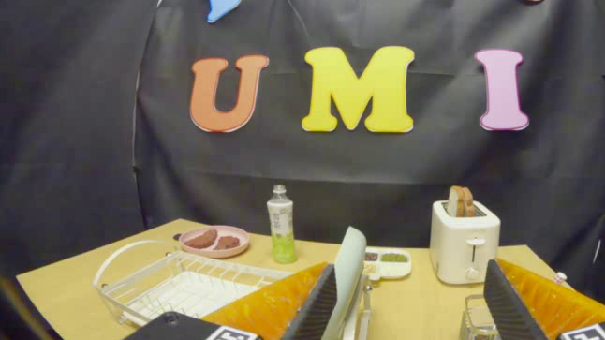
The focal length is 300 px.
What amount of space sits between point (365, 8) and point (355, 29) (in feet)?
0.33

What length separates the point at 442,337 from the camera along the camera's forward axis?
358 mm

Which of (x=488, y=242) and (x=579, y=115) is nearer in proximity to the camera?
(x=488, y=242)

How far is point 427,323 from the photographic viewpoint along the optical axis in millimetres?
408

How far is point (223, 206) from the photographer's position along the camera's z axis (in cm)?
104.9

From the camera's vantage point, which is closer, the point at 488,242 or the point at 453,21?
the point at 488,242

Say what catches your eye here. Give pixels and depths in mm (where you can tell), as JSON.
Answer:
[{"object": "plate", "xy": [350, 272]}, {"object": "small white tray", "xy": [388, 260], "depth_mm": 684}, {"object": "toaster", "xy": [464, 240], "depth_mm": 503}, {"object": "pink dish", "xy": [214, 241], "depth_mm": 821}, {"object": "green bottle", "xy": [280, 225], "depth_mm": 712}, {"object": "small metal basket", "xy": [481, 337], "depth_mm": 256}]

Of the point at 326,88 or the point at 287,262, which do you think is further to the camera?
the point at 326,88

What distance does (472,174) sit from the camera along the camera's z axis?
0.82 m

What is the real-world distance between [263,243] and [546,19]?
126.5 cm

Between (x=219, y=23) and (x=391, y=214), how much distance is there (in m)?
1.01

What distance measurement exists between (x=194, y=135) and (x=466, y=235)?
948 millimetres

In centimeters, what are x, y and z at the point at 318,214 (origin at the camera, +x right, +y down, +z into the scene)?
(4.7, 15.9, 95.4)

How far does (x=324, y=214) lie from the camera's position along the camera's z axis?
0.95 m

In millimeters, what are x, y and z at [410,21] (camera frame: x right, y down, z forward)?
(319, -566, 836)

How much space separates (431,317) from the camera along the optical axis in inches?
16.66

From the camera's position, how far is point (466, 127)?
2.650 feet

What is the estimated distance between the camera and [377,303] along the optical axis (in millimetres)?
500
